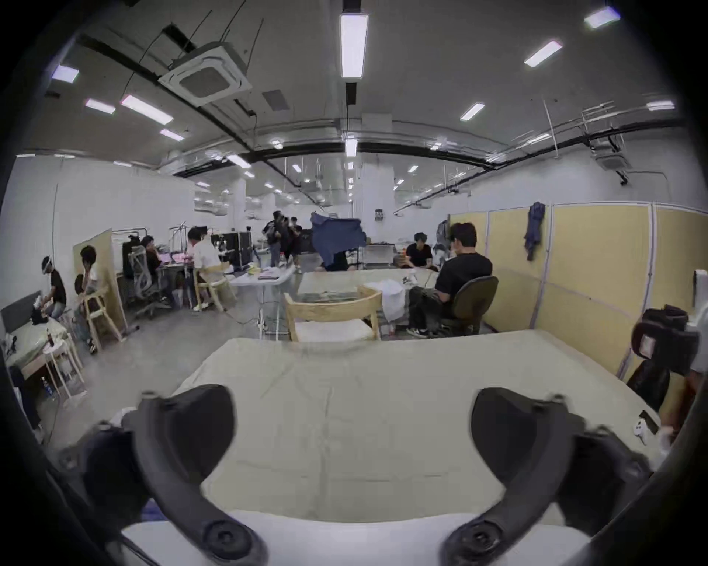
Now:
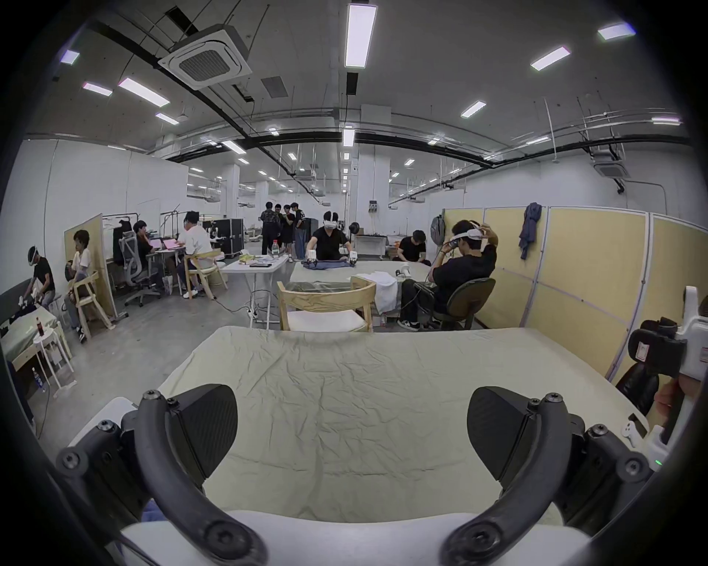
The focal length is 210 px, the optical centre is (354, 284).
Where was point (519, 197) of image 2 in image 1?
[522, 197]
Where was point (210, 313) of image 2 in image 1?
[220, 325]
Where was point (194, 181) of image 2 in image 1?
[201, 196]
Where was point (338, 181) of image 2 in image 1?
[344, 191]
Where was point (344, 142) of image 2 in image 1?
[347, 151]
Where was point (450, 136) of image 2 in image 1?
[452, 140]
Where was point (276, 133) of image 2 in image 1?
[279, 146]
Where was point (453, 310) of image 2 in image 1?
[458, 312]
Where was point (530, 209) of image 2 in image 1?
[534, 208]
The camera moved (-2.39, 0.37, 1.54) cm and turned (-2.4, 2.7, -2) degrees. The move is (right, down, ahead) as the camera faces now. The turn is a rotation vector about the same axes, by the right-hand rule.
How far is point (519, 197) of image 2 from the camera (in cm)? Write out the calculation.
Same point in image 1: (522, 197)
Lens distortion: too large to triangulate
Depth by eye ≈ 559.8 cm
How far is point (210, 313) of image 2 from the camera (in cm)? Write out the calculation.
Same point in image 1: (220, 325)
Lens distortion: too large to triangulate
Depth by eye ≈ 216.8 cm
